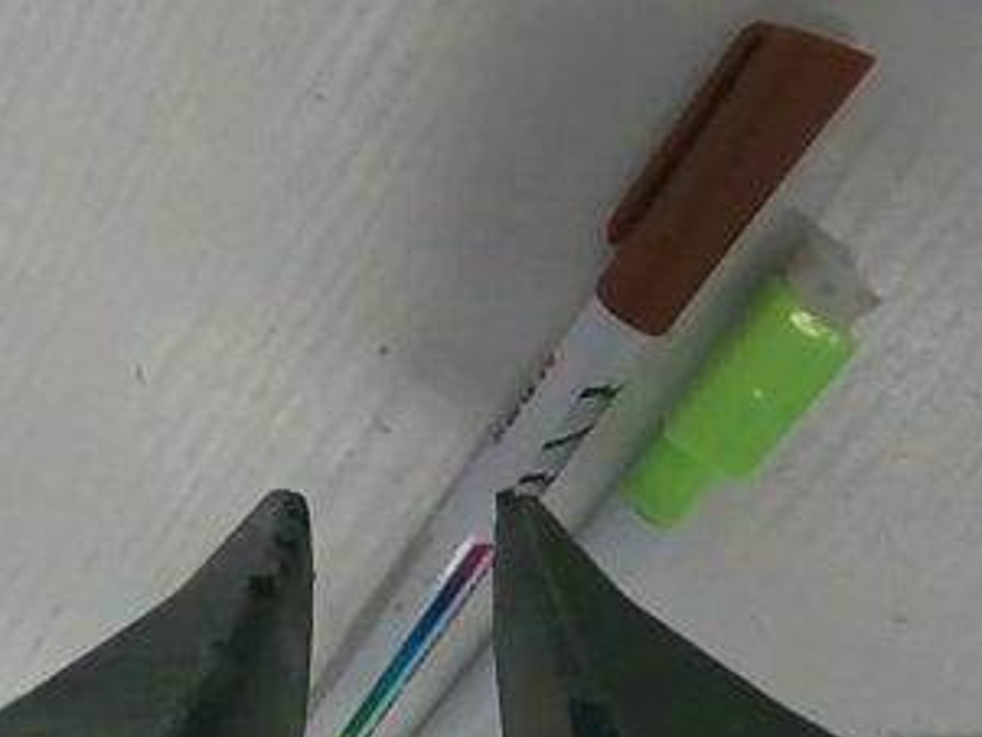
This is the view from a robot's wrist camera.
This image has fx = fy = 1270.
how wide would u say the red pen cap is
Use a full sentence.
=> The span of the red pen cap from edge to edge is 0.6 inches.
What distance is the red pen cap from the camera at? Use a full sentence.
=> The camera sees the red pen cap at a depth of 5.9 inches.
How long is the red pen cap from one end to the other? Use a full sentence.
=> In real life, the red pen cap is about 1.6 inches long.
